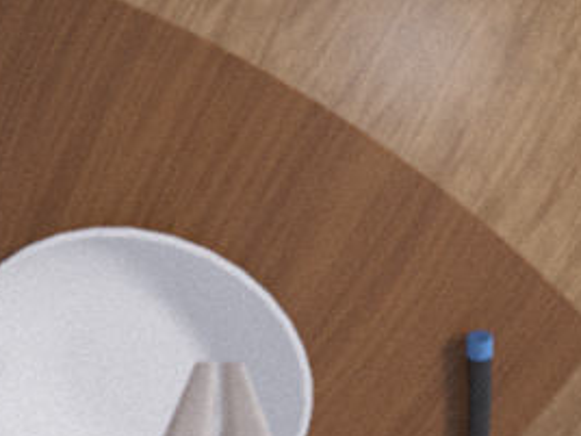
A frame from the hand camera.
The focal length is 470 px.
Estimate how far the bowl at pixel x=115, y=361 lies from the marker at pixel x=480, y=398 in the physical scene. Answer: 22.1 centimetres
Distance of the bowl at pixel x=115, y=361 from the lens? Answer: 23.2 centimetres
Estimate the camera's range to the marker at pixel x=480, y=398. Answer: 26.1 centimetres
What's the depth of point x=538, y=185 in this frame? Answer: 120.1 centimetres
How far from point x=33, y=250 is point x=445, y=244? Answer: 20.7 centimetres
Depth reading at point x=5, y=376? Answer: 20.9 centimetres
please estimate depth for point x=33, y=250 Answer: 17.6 centimetres
